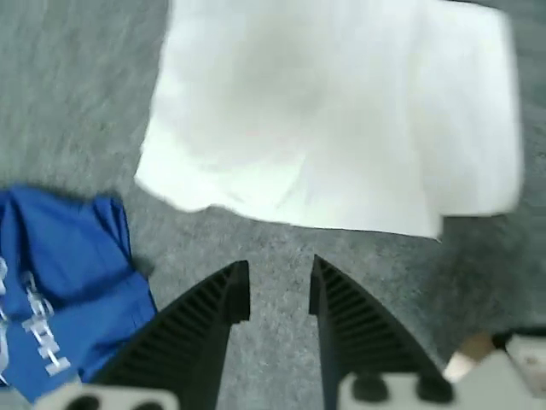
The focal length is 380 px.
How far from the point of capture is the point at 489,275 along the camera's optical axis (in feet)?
0.72

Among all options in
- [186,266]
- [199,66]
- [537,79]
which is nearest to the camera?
[537,79]

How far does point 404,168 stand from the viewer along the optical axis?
0.23m

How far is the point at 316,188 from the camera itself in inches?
9.50

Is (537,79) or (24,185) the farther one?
(24,185)

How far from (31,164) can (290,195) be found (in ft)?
0.68

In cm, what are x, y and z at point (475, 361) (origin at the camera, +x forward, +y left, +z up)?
(23.0, -12.1, -9.2)

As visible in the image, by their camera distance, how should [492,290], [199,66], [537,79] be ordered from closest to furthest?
[537,79], [492,290], [199,66]

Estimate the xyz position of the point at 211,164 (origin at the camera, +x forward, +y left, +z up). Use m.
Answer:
(0.257, 0.040, 0.028)

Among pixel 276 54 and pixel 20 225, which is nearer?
pixel 276 54

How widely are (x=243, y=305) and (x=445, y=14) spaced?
188mm

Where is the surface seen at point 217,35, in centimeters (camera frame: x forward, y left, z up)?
(24.2, 3.4, 10.7)

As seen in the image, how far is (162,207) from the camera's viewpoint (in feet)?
0.89

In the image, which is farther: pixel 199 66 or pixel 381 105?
pixel 199 66

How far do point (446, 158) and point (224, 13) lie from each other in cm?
15.8

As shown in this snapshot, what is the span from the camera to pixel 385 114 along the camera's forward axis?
8.79 inches

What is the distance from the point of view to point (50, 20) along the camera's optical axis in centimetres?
27.6

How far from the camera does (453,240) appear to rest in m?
0.22

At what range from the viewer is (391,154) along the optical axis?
226 millimetres

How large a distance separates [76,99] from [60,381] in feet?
0.65

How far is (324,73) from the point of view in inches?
8.95

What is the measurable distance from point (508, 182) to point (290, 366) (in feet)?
0.58

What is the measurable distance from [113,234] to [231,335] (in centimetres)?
11.0
